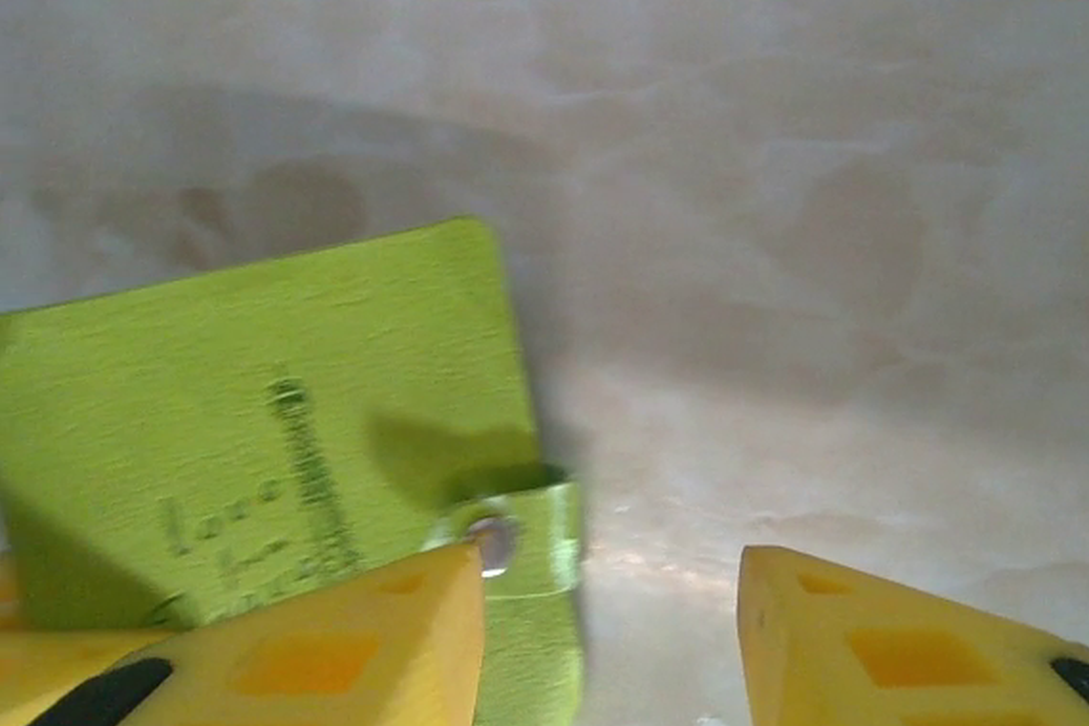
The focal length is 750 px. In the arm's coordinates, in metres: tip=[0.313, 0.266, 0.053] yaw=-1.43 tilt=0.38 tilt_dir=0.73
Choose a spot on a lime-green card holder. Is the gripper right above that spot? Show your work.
Lime-green card holder: pixel (228, 440)
Where the gripper would land: (663, 463)
Error right in the picture ≈ -0.059 m
Error up in the picture ≈ 0.012 m
Picture right, in the arm's axes = (cos(yaw), sin(yaw)) = (cos(-1.43), sin(-1.43)) = (0.140, -0.990)
Picture up, in the arm's axes = (-sin(yaw), cos(yaw)) = (0.990, 0.140)
Move = error right × picture right + error up × picture up = -0.059 × (0.140, -0.990) + 0.012 × (0.990, 0.140) = (0.004, 0.060) m
Goal = tip + move = (0.313, 0.266) + (0.004, 0.060) = (0.317, 0.326) m
Distance to move = √(0.004² + 0.060²) = 0.060 m
Lined up (within 0.02 m)? 0.060 ≥ 0.02, so no
